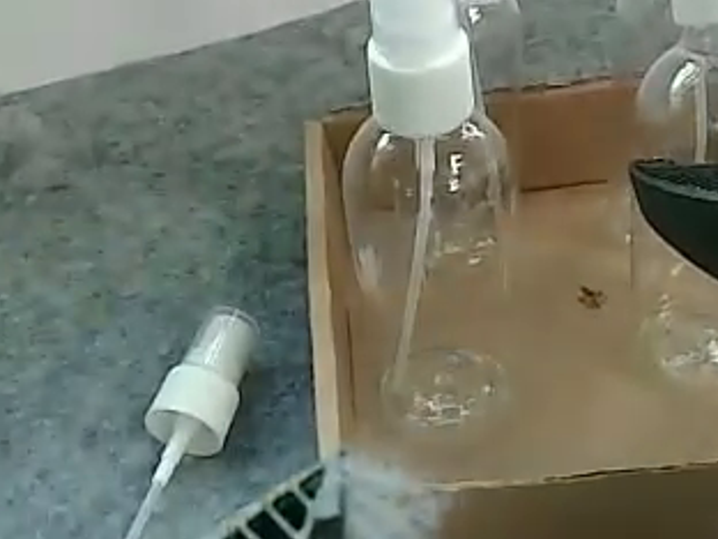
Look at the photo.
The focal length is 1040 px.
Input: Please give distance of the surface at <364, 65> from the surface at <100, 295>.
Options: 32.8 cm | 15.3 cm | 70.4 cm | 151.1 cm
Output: 15.3 cm
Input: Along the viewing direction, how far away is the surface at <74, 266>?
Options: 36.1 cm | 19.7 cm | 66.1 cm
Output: 36.1 cm
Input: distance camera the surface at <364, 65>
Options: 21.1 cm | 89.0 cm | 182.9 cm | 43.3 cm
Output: 43.3 cm
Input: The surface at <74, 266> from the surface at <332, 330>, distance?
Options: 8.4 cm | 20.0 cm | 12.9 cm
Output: 12.9 cm
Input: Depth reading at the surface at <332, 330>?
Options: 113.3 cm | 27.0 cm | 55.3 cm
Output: 27.0 cm
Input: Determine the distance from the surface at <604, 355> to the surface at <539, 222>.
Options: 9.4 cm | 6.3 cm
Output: 6.3 cm
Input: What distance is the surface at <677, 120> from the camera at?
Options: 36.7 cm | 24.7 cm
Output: 24.7 cm
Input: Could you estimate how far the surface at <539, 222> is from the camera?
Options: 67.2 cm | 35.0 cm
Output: 35.0 cm
